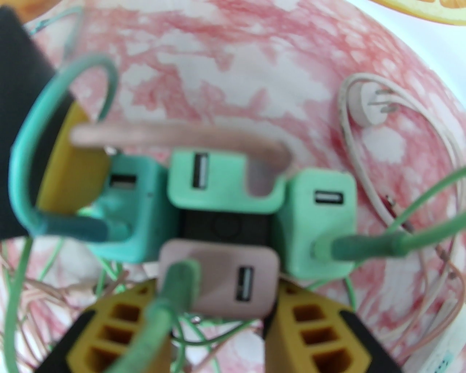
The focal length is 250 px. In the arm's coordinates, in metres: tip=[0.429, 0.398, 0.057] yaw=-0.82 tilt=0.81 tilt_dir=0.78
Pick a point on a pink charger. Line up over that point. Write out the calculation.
Pink charger: at (225, 266)
Going straight down, the gripper lands at: (223, 297)
Gap right in the image ≈ 0.001 m
Gap up in the image ≈ 0.014 m
Image right, in the arm's axes = (cos(yaw), sin(yaw)) = (cos(-0.82), sin(-0.82)) = (0.682, -0.731)
Image up, in the arm's axes = (-sin(yaw), cos(yaw)) = (0.731, 0.682)
Move = gap right * image right + gap up * image up = 0.001 * (0.682, -0.731) + 0.014 * (0.731, 0.682) = (0.011, 0.009) m
Target = tip + move = (0.429, 0.398) + (0.011, 0.009) = (0.440, 0.407) m
Distance to move = sqrt(0.011^2 + 0.009^2) = 0.014 m
Lined up before moving (within 0.02 m)? 0.014 < 0.02, so yes
